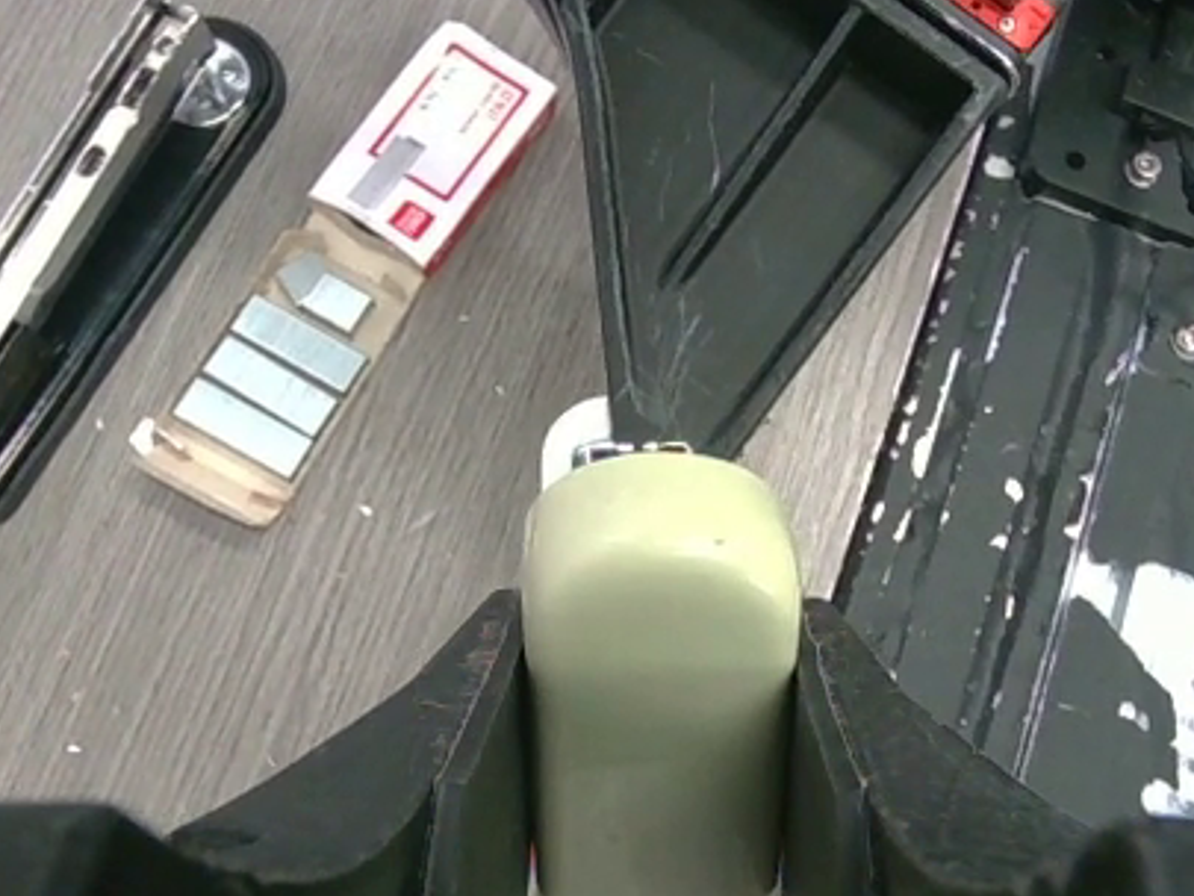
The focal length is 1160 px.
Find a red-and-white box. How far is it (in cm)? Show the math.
Pixel: (467, 107)
Edge pixels: (379, 104), (490, 187)
Size in the image = √((490 - 379)² + (187 - 104)²) = 139 px
Physical size ≈ 4.0 cm
Depth = focal length × physical size / size in the image = 1160 × 4.0 / 139 = 33.4 cm
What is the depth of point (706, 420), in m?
0.177
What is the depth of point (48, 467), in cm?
30.7
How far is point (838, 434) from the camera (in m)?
0.333
